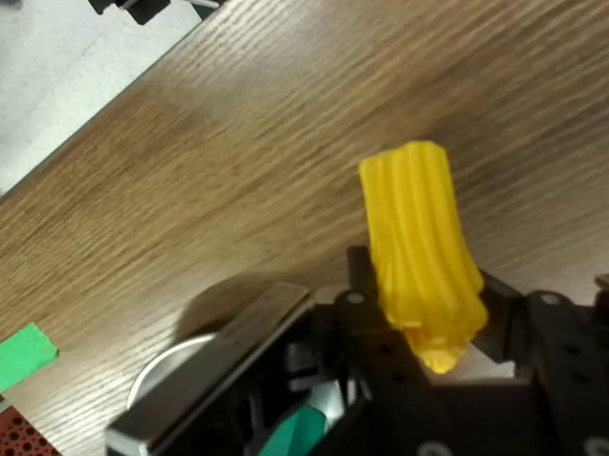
For the spot at (x=45, y=425) and the spot at (x=528, y=183), whose distance to the camera is larger? The spot at (x=45, y=425)
How far does the spot at (x=528, y=183) sit from the spot at (x=370, y=78)? 76 mm
If I'm looking through this camera, how far away is the spot at (x=359, y=391)? 89 mm
What's the depth to the spot at (x=186, y=90)? 200 mm
distance camera the spot at (x=536, y=410) 87 mm
How far is the spot at (x=487, y=187) from where the picture was taken? 189 mm
Given 85 mm, is the spot at (x=370, y=78) nearer the camera than that? (yes/no) No
How far apart, point to point, are the spot at (x=536, y=410) and the spot at (x=359, y=391)? 34 mm
